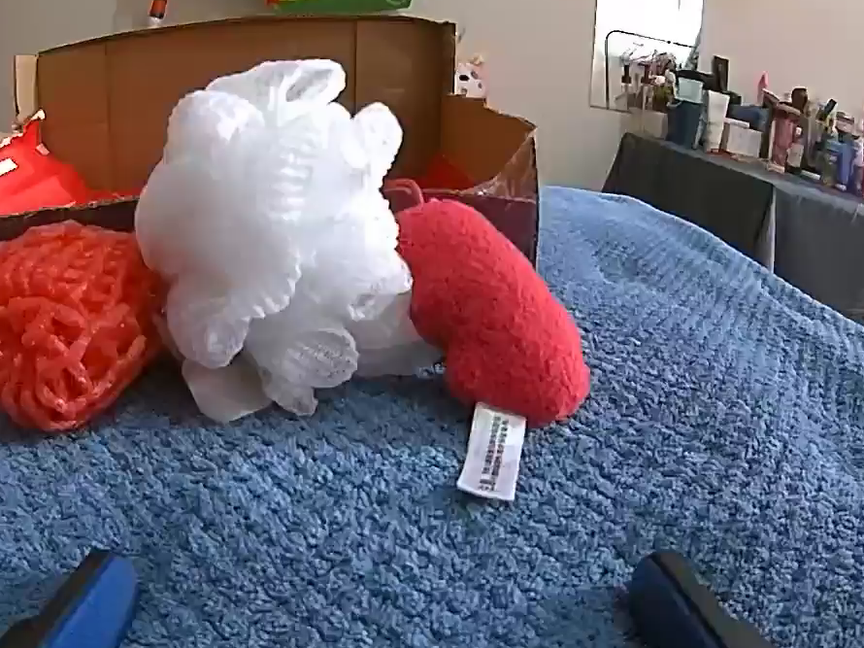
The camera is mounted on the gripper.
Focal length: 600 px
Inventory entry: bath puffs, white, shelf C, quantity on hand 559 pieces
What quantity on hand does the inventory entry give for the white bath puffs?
559 pieces
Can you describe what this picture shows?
A gripper's view of a blue textured blanket with a white ruffled puff, a red fuzzy item with a tag and an orange-red mesh item in front of an open cardboard box, with a table of bottles in the background.
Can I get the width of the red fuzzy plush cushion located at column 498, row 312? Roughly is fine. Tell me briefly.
The red fuzzy plush cushion located at column 498, row 312 is roughly 4cm across.
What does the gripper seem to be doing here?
Picking up or sorting soft items
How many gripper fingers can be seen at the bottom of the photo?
Two
